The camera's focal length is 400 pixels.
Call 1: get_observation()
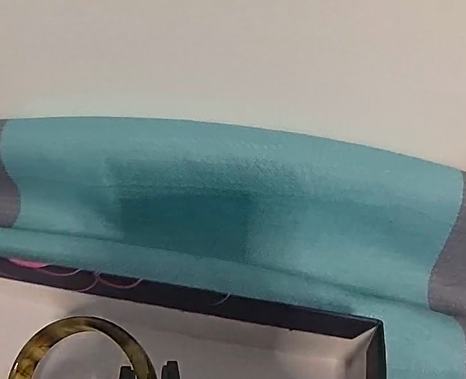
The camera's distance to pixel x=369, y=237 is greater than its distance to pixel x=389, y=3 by 4.8 cm.
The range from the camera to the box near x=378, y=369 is 11.8 cm.
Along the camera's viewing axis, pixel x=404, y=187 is 18.5 cm out.
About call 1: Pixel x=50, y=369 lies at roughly 13.4 cm from the camera.
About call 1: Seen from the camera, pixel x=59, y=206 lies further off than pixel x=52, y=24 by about 4.4 cm.
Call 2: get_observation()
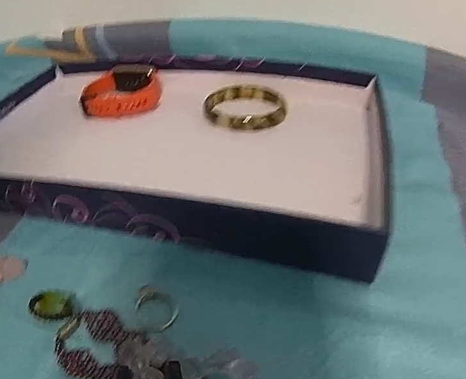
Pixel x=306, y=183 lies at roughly 22.7 cm from the camera.
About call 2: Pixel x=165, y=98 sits 32.3 cm from the camera.
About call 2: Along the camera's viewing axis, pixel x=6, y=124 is 29.9 cm out.
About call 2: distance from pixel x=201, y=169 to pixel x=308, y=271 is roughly 9.7 cm
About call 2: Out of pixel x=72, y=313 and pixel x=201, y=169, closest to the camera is pixel x=72, y=313.
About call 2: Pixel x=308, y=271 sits 17.5 cm from the camera.
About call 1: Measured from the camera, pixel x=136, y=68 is 19.0 cm away.
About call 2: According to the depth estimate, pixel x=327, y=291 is 16.6 cm from the camera.
